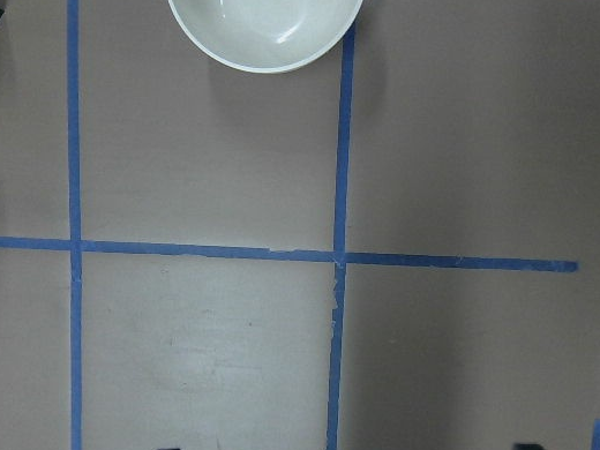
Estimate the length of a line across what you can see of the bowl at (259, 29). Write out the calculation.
Real size ≈ 12.8 cm
Opposite edges: (182, 29), (347, 29)
Size in the image = 347 − 182 = 165 px
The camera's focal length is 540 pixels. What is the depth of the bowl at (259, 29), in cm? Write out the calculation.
Depth = focal length × real size ÷ size in the image = 540 × 12.8 ÷ 165 = 41.9 cm
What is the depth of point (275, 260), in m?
0.482
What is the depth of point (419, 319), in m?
0.485
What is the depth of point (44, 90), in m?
0.468
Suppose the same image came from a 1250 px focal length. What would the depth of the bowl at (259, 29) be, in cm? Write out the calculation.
Depth = focal length × real size ÷ size in the image = 1250 × 12.8 ÷ 165 = 97.0 cm
